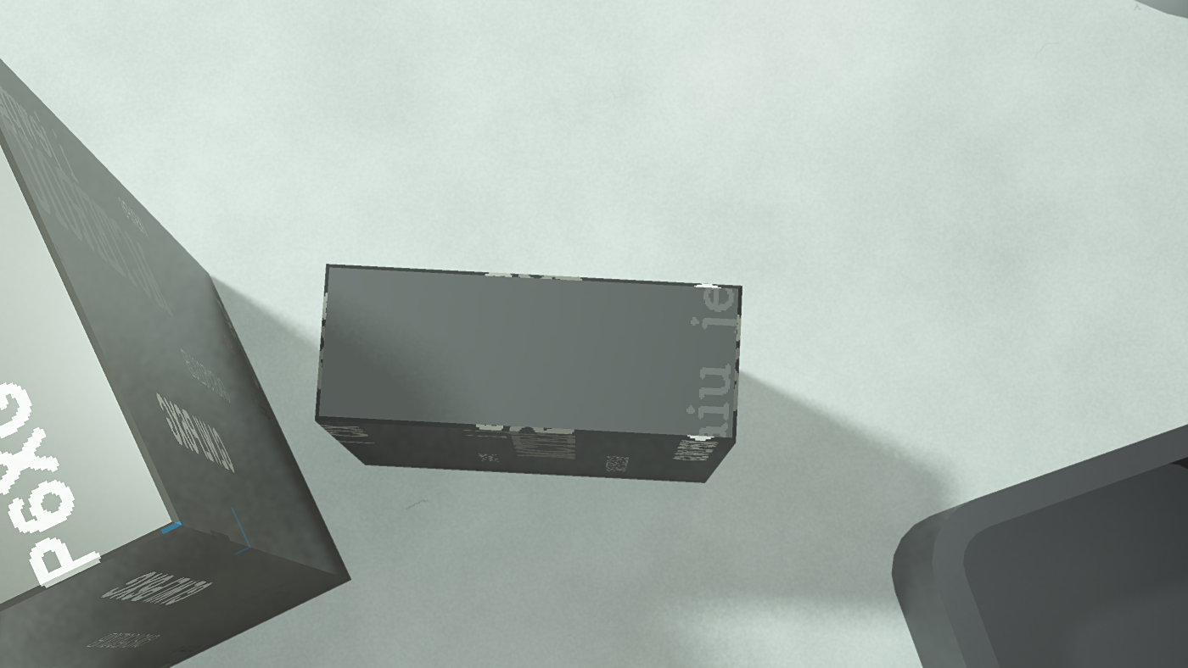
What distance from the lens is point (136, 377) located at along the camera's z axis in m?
0.286

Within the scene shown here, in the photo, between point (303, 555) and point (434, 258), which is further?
point (434, 258)

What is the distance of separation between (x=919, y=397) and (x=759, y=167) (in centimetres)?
6.3

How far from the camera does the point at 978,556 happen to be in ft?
1.527

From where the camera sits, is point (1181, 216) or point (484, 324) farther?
point (1181, 216)

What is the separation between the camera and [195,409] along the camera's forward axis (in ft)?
1.097

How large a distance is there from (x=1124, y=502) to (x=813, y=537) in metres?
0.068

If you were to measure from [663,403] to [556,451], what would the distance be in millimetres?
41

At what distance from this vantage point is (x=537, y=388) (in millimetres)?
379

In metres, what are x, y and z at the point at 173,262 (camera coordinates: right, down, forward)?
(-0.081, -0.014, 0.409)

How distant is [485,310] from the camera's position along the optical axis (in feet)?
1.251

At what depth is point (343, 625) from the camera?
46.5 centimetres

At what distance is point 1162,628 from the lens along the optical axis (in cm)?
46.3

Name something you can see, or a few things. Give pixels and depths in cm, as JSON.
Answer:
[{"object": "box", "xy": [529, 372], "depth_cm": 38.0}]

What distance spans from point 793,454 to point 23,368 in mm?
236

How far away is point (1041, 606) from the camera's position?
464 millimetres

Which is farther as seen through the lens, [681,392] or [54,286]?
[681,392]

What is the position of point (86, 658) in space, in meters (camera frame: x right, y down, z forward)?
(-0.086, 0.055, 0.363)
